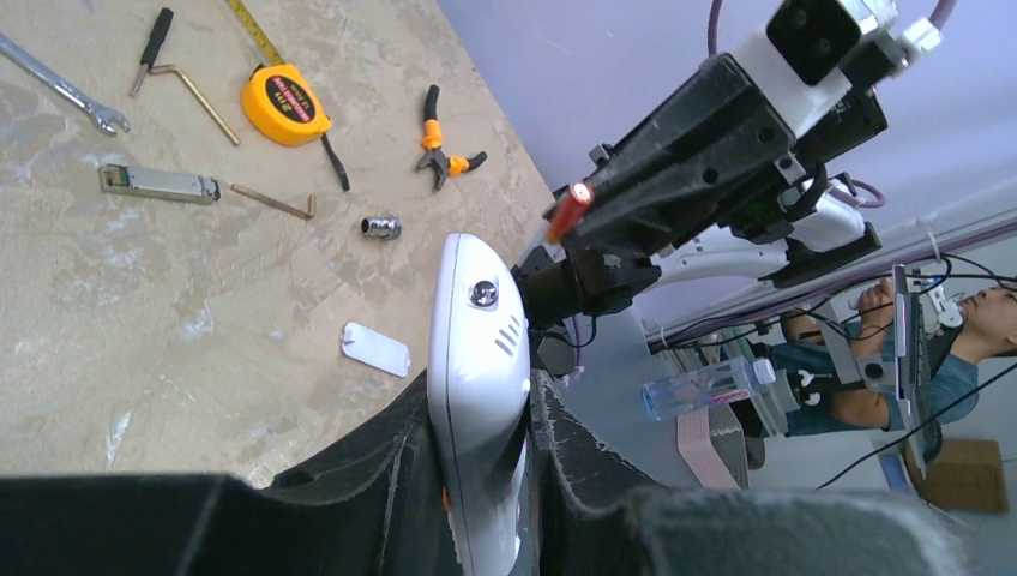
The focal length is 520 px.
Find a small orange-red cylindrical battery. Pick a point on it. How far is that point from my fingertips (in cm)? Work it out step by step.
Where the fingertips would meet: at (488, 377), depth ≈ 14.8 cm
Small orange-red cylindrical battery: at (577, 198), depth ≈ 23.1 cm
Ahead = object depth − fingertip depth = 23.1 − 14.8 = 8.3 cm
Right of the fingertips ≈ 3.5 cm
Down from the fingertips ≈ -6.6 cm
Total distance = √(ahead² + right² + down²) = √(8.3² + 3.5² + (-6.6)²) = 11.2 cm
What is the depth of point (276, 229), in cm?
35.7
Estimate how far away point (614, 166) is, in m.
0.255
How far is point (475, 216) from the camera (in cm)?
58.0
